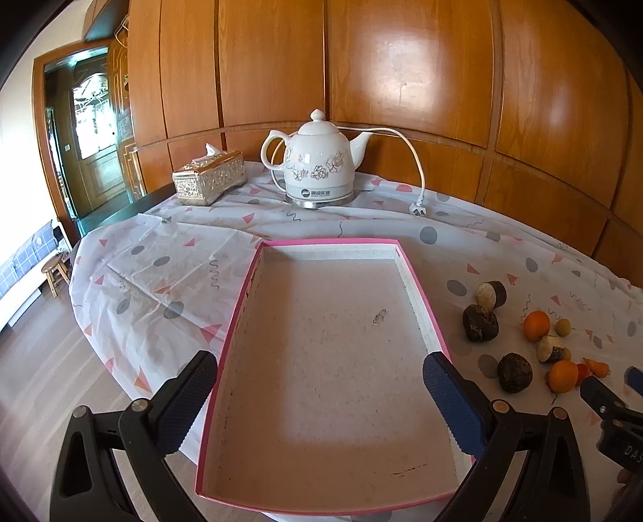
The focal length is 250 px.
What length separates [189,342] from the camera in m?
0.228

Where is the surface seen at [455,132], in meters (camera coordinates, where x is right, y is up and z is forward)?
(0.286, 0.309, 0.392)

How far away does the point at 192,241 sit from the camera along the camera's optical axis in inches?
15.55

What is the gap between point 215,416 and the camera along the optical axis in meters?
0.149

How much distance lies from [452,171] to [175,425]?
23.20 inches

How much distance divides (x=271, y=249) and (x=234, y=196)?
30.9 centimetres

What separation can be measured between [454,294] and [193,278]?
13.70 inches

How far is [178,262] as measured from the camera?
34.7 centimetres

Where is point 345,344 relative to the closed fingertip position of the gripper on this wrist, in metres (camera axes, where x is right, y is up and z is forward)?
(0.025, -0.026, 0.096)

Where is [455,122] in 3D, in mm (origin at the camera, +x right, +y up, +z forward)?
(283, 329, 379)

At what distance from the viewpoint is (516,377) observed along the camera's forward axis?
163mm

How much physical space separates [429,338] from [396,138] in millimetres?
451

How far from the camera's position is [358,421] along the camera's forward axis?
168 millimetres

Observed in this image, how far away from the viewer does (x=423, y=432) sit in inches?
6.09

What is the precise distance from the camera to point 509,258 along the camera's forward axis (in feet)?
1.113

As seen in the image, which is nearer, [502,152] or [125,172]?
[502,152]

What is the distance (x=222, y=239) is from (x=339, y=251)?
0.649 ft

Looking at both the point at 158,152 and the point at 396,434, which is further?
the point at 158,152

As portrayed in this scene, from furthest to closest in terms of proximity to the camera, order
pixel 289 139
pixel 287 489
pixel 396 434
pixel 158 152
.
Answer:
pixel 158 152 > pixel 289 139 > pixel 396 434 > pixel 287 489

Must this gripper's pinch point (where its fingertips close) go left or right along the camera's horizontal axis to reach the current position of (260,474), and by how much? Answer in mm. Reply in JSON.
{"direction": "left", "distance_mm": 43}

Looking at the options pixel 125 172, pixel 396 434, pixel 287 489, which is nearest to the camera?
pixel 287 489

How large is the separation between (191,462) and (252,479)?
2.97 inches

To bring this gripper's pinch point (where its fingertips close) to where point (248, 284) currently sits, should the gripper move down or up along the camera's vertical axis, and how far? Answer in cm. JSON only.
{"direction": "up", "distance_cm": 3.0}

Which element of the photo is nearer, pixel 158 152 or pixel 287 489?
pixel 287 489

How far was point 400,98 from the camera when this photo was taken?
1.319 feet

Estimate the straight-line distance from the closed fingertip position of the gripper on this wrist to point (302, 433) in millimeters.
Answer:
88

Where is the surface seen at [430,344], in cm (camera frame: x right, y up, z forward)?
(10.4, -6.1, 21.0)
